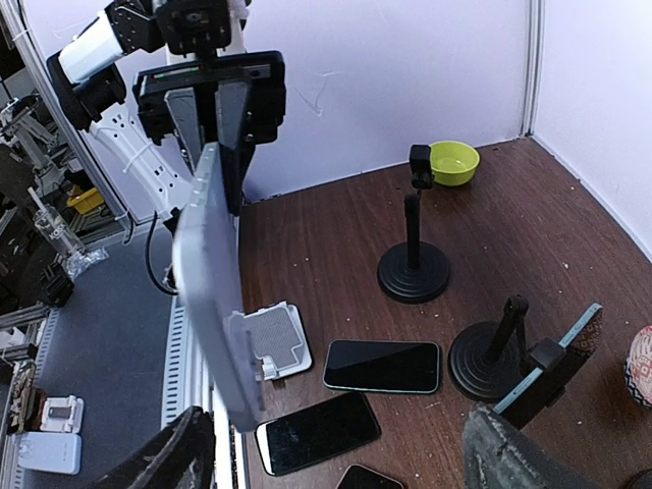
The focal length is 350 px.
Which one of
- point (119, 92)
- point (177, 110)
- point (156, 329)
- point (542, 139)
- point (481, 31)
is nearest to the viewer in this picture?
point (177, 110)

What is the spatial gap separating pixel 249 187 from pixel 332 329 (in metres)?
0.427

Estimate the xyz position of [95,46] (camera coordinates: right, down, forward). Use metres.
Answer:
(-0.256, -0.212, 0.273)

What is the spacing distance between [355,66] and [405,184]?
0.257 m

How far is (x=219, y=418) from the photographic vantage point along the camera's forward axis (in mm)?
411

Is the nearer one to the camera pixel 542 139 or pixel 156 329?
pixel 156 329

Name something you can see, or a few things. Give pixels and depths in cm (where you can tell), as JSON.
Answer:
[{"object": "phone", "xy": [209, 295]}, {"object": "thin teal slab", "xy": [526, 385], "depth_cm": 22.6}]

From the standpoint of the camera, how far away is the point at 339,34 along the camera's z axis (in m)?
0.570

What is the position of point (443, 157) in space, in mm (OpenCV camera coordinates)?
(232, -174, 673)

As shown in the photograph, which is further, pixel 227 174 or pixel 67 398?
pixel 67 398

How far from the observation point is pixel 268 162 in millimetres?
738

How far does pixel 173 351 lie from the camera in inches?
19.49

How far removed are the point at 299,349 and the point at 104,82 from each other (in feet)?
1.554

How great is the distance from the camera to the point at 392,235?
585 millimetres

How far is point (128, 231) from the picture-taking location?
0.739 meters

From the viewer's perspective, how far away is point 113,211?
2.331 feet

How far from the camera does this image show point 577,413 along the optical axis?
31.8 cm

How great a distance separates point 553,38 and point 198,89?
749mm
